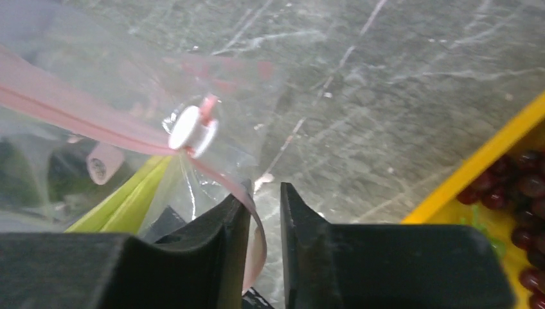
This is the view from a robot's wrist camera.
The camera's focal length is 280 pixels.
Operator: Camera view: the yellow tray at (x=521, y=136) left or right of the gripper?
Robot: Right.
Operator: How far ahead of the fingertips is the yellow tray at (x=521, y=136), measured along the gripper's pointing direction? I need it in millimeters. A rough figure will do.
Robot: Approximately 84 mm.
